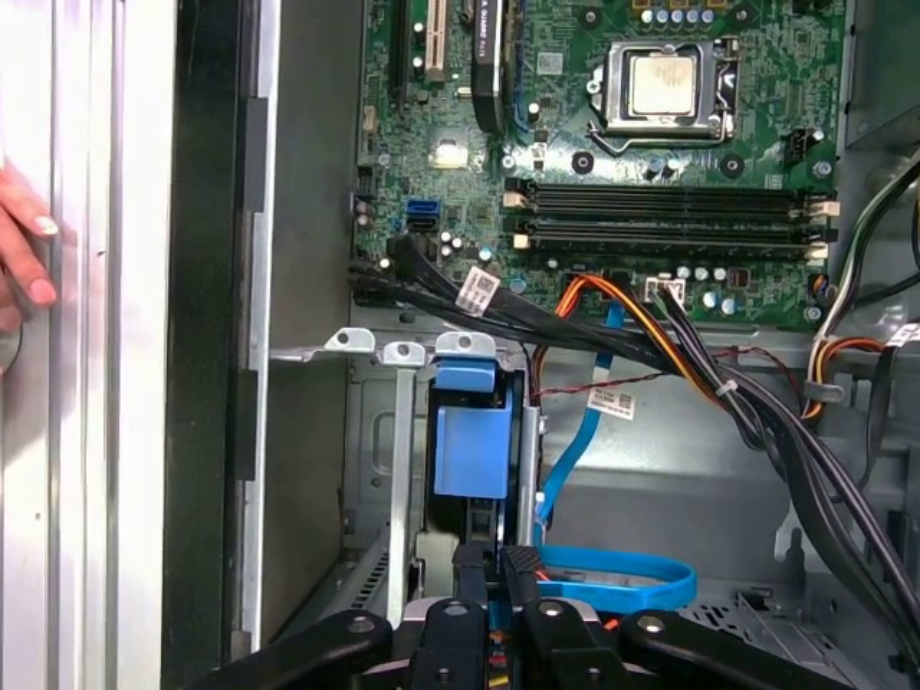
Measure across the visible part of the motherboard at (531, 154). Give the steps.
True size ≈ 24.5 cm
Edges: (360, 148), (836, 165)
Size in the image = √((836 − 360)² + (165 − 148)²) = 476 px
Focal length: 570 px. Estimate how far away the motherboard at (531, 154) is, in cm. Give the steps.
Distance = focal length × true size / size in the image = 570 × 24.5 / 476 = 29.3 cm
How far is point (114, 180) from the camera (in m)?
0.348
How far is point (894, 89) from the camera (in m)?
0.260
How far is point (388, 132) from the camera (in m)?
0.308
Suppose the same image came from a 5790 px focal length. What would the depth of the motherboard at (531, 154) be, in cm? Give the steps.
Distance = focal length × true size / size in the image = 5790 × 24.5 / 476 = 298.0 cm
